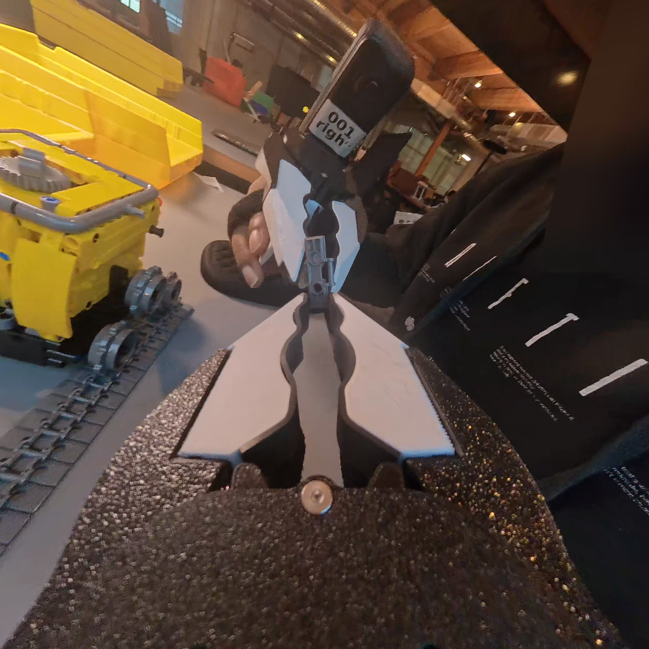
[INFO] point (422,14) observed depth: 4141 millimeters
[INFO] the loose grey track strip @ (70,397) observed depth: 174 millimeters
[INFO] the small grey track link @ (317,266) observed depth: 143 millimeters
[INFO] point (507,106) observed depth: 4662 millimeters
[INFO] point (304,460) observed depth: 218 millimeters
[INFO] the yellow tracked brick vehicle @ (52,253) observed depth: 135 millimeters
